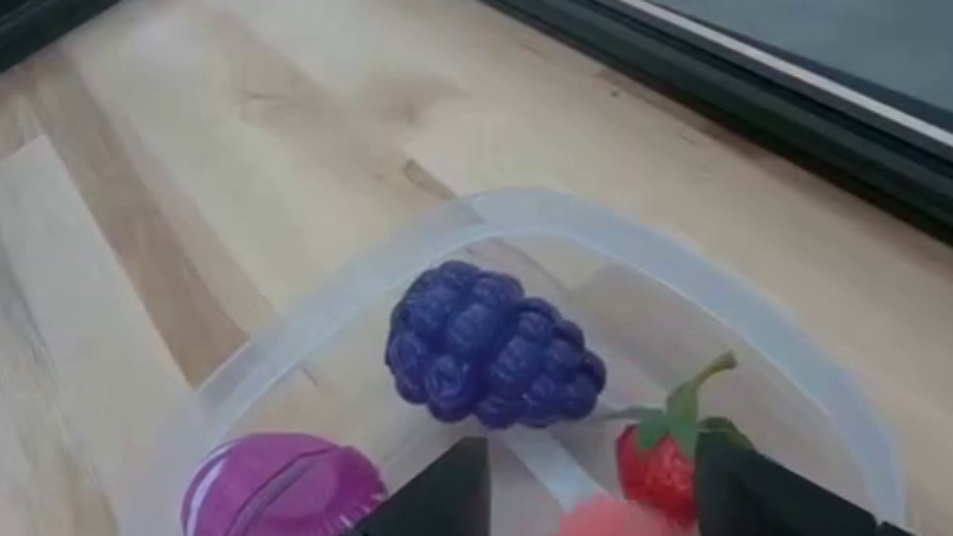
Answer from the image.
In the pointing direction, the distance still to close between the jaws and the strawberry near x=656, y=445 is 0.064 metres.
Compared with the fingertips, the strawberry near x=656, y=445 sits off to the side by 0.023 metres right.
